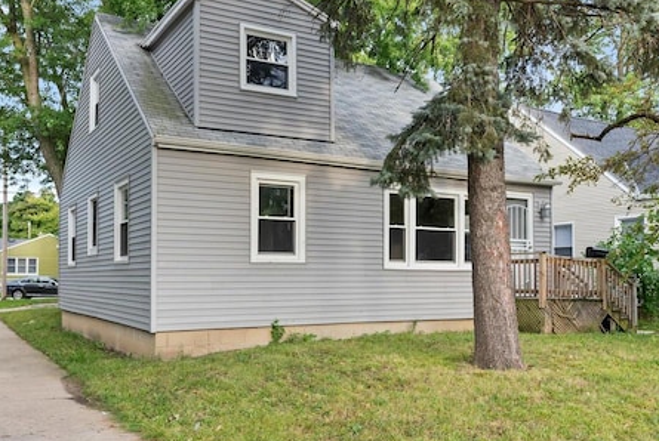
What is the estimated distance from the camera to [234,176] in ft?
32.5

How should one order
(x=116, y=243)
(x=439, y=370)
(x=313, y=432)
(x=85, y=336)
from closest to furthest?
(x=313, y=432) < (x=439, y=370) < (x=116, y=243) < (x=85, y=336)

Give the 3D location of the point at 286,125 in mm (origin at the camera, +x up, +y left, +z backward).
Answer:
(1668, 754, -10797)

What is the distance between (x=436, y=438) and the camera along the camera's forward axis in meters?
5.07

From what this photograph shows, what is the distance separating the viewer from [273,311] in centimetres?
1015

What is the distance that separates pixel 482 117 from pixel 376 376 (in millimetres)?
3144

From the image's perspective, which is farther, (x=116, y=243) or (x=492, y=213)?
(x=116, y=243)

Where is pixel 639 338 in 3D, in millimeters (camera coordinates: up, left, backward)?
(-1949, -5124, -10577)

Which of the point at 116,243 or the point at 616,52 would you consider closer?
the point at 616,52

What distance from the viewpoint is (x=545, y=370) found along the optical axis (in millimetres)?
7292

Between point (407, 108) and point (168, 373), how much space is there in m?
9.14

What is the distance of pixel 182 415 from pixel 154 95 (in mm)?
6109

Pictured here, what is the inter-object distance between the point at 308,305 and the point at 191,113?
3.74 meters

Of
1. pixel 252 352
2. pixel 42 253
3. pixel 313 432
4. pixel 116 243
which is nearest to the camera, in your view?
pixel 313 432

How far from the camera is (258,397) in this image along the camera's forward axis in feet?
21.5

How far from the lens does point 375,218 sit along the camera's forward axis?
37.4ft

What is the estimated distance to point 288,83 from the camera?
35.9 ft

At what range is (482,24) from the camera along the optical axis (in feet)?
23.5

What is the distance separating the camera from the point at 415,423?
5428mm

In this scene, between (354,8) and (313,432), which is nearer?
(313,432)

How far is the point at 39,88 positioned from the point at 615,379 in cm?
1779

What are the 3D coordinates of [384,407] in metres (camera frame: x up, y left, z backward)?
(-1.76, -0.51, -5.92)

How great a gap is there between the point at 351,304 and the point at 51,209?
169 ft
